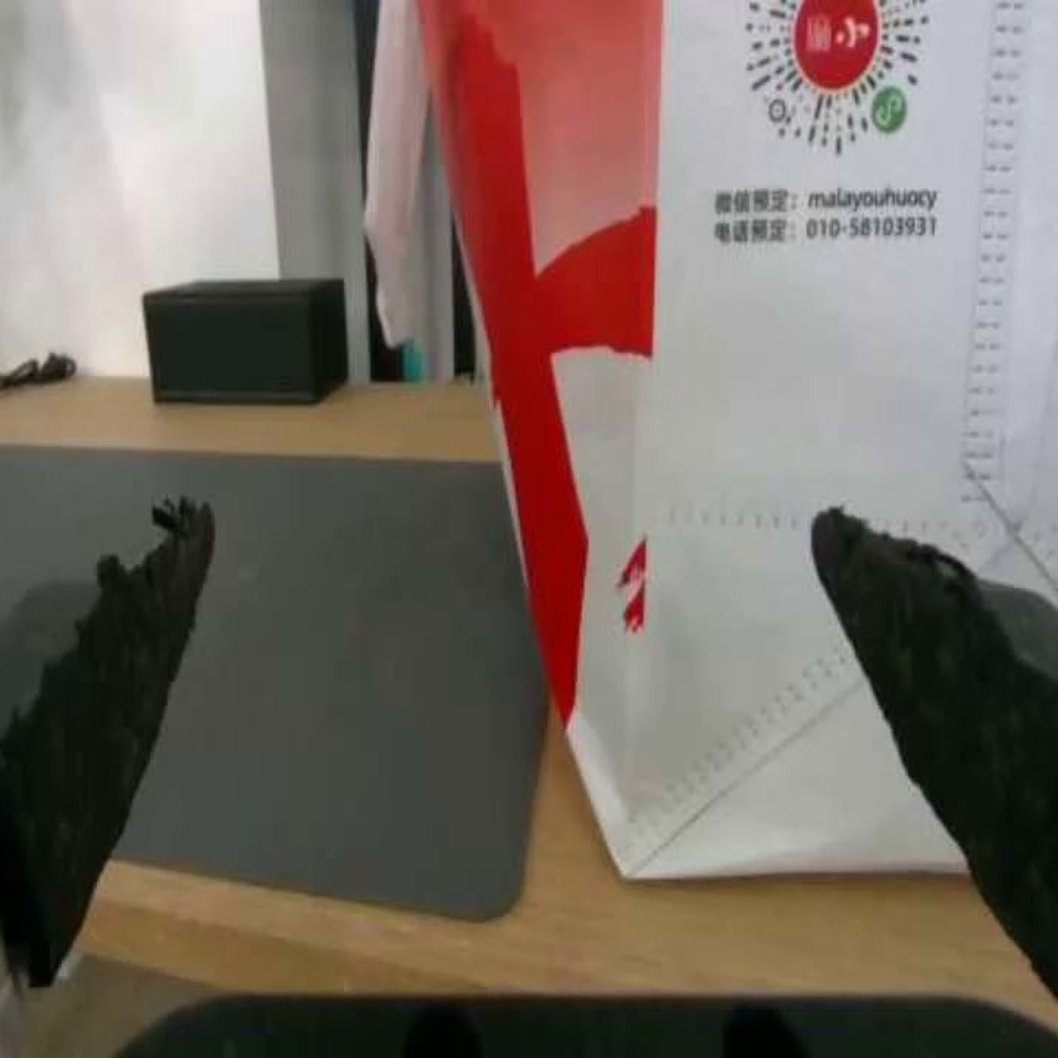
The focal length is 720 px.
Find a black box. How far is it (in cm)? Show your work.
Pixel: (266, 340)
Endpoints: (148, 345), (345, 339)
Size in pixels = √((345 − 148)² + (345 − 339)²) = 197 px
Physical size ≈ 22.3 cm
Distance from the camera = focal length × physical size / size in pixels = 720 × 22.3 / 197 = 81.5 cm
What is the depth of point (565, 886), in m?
0.263
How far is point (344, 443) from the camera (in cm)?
70.0
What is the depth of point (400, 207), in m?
0.308
